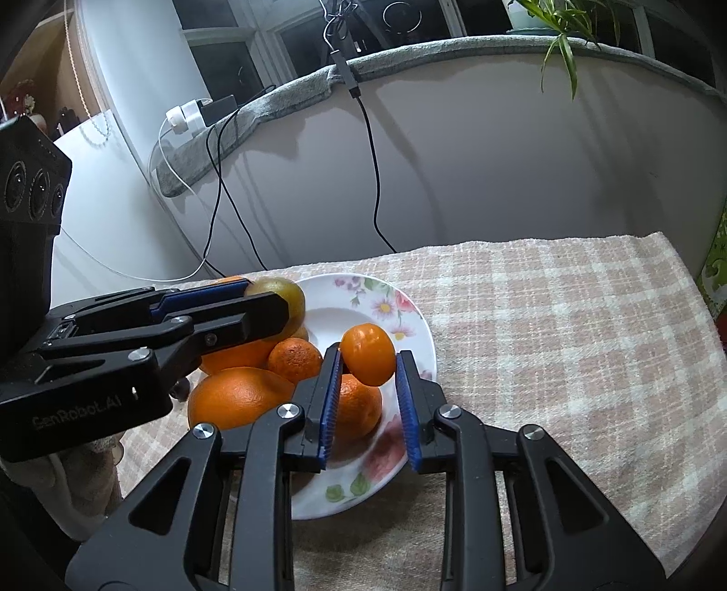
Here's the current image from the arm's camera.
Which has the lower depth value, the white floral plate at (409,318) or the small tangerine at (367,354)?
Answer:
Should be the small tangerine.
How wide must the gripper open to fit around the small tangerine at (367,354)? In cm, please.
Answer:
2.2 centimetres
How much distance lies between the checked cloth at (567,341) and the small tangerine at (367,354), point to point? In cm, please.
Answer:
About 14.0 centimetres, straight-line.
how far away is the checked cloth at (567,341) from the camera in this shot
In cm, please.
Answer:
Somewhere near 15.0 centimetres.
